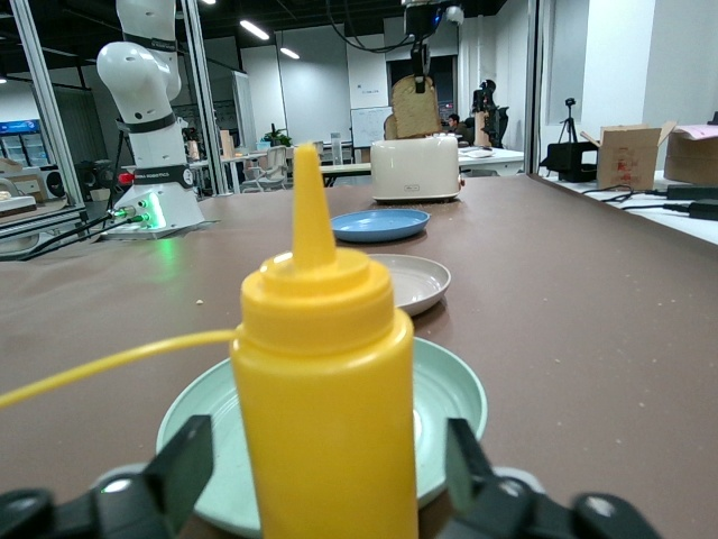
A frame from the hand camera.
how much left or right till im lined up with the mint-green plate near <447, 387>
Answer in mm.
right: 71mm
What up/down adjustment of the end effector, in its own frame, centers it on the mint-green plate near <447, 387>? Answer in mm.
down: 36mm
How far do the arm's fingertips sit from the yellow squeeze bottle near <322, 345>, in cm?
8.4cm
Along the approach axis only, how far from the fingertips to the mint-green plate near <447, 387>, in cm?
13.1cm
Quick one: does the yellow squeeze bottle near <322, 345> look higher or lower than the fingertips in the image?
higher
